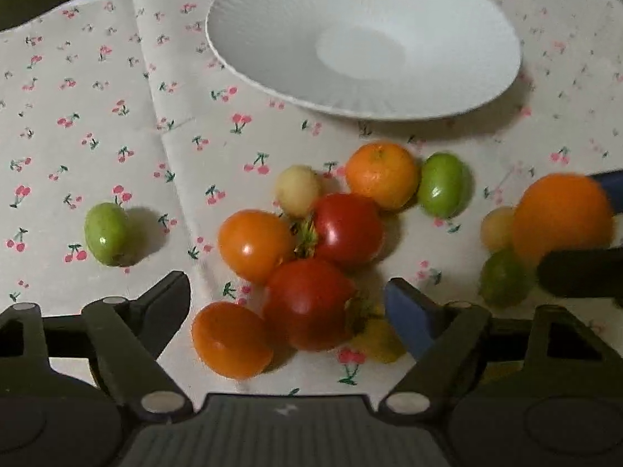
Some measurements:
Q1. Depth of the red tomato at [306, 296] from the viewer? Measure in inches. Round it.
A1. From the lens, the red tomato at [306, 296] is about 6 inches away.

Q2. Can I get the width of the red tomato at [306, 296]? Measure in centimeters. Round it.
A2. The width of the red tomato at [306, 296] is 3 centimeters.

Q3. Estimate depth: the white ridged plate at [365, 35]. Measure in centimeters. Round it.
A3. The white ridged plate at [365, 35] lies at roughly 30 centimeters from the camera.

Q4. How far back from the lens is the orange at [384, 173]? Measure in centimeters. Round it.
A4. The camera sees the orange at [384, 173] at a depth of 20 centimeters.

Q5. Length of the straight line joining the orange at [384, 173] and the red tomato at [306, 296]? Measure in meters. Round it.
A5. From the orange at [384, 173] to the red tomato at [306, 296] it is 0.07 meters.

